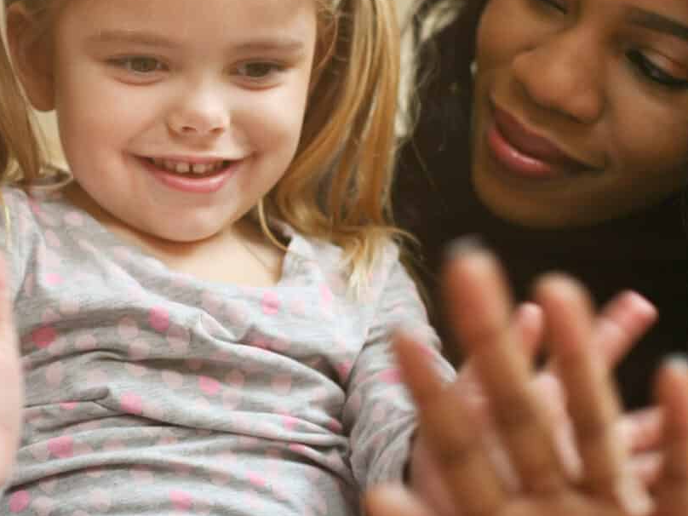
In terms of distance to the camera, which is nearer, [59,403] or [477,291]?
[477,291]

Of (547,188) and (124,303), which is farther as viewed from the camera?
(547,188)

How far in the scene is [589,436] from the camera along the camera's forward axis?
16.3 inches

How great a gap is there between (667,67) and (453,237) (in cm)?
17

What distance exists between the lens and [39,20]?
585mm

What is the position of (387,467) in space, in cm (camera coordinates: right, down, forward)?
(2, 9, 62)

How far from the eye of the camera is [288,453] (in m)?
0.66

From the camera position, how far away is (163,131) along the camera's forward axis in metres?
0.59

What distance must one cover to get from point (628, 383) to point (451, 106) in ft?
0.60

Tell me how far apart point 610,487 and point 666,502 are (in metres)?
0.02

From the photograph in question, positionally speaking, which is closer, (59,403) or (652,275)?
(59,403)

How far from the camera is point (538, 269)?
0.81 m

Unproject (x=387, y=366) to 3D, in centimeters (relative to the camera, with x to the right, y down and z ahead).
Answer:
(2, 5, 68)

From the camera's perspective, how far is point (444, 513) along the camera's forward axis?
46 centimetres

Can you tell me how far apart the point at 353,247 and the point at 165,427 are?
0.13m

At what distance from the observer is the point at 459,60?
859mm

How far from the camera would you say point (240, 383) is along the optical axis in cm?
67

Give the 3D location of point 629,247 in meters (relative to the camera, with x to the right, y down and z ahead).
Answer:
(0.15, -0.01, 0.79)

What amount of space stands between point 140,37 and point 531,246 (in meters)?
0.31

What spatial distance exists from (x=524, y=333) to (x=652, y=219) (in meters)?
0.32

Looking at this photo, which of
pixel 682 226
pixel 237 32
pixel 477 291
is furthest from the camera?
pixel 682 226

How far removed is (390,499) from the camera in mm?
424

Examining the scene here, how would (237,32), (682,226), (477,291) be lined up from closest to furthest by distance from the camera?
(477,291)
(237,32)
(682,226)
